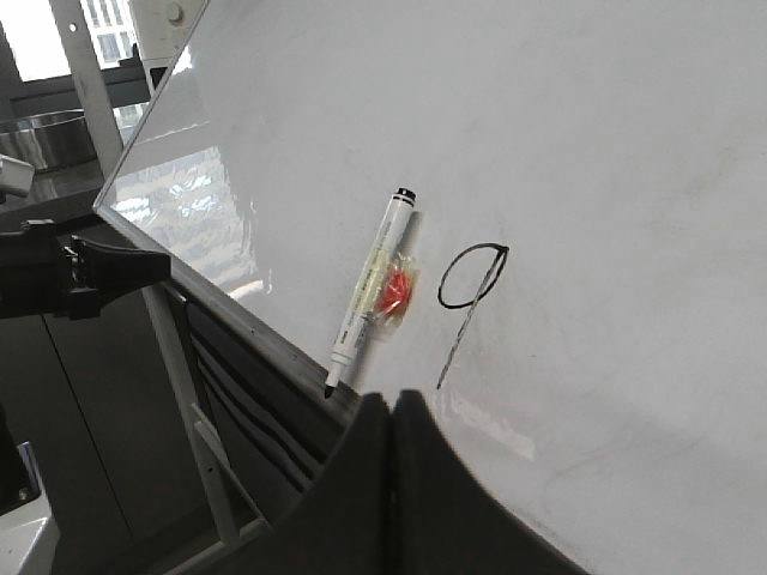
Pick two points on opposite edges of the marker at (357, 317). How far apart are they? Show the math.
Actual size ≈ 14.1 cm
Edge pixels: (328, 397), (406, 189)
Size in pixels = √((406 - 328)² + (397 - 189)²) = 222 px
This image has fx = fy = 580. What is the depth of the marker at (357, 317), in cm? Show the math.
Distance = focal length × actual size / size in pixels = 580 × 14.1 / 222 = 36.8 cm
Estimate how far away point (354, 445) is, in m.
0.089
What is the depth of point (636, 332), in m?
0.261
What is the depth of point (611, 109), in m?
0.311
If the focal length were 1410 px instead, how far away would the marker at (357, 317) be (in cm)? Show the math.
Distance = focal length × actual size / size in pixels = 1410 × 14.1 / 222 = 89.6 cm
